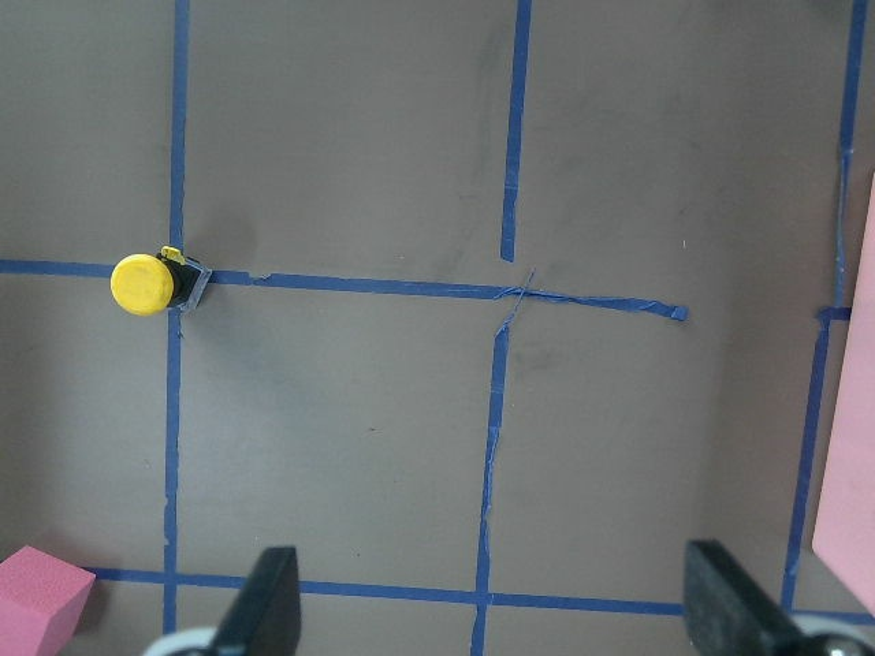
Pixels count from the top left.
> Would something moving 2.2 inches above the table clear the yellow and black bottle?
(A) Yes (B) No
B
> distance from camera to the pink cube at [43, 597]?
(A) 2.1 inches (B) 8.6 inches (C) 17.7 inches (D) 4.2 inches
C
